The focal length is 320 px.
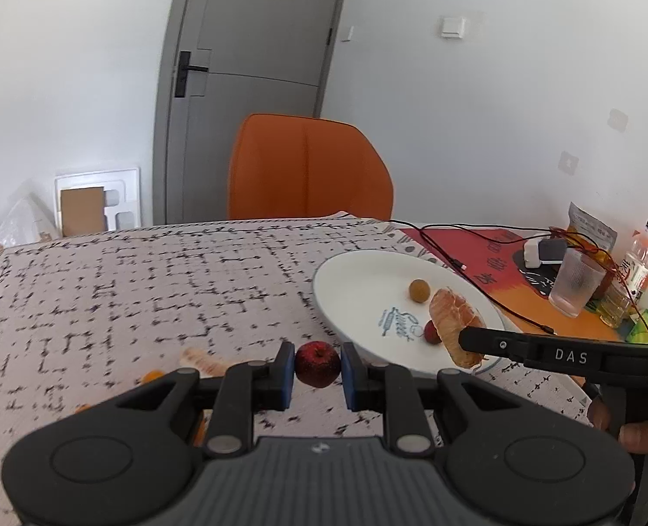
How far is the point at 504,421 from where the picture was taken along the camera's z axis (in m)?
0.060

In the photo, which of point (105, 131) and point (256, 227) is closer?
point (256, 227)

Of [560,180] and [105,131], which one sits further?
[105,131]

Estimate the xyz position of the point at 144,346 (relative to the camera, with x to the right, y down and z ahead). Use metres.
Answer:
(-0.148, 0.068, 0.231)

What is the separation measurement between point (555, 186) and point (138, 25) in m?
1.762

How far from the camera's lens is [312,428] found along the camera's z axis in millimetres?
208

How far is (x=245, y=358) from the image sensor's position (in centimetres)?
25.5

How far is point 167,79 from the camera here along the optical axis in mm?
1216

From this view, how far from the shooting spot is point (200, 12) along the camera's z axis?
1.106 meters

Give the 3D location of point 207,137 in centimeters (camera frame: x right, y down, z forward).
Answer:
(-58.0, -63.7, 146.5)

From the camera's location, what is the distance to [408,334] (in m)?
0.316

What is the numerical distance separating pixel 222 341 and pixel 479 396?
22.9cm

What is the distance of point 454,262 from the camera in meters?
0.512

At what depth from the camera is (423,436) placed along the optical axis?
2.41 inches

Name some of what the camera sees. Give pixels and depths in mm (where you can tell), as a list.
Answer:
- orange chair (306, 170): 819 mm
- snack bag (592, 228): 550 mm
- red-orange mat (465, 248): 602 mm
- white plate (348, 283): 353 mm
- bottle (639, 257)
- small dark red apple-like fruit (317, 363): 130 mm

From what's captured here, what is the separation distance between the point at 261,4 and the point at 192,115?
0.684m

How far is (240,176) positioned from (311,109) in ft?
4.023

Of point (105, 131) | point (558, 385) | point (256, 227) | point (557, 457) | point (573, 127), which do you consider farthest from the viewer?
point (105, 131)
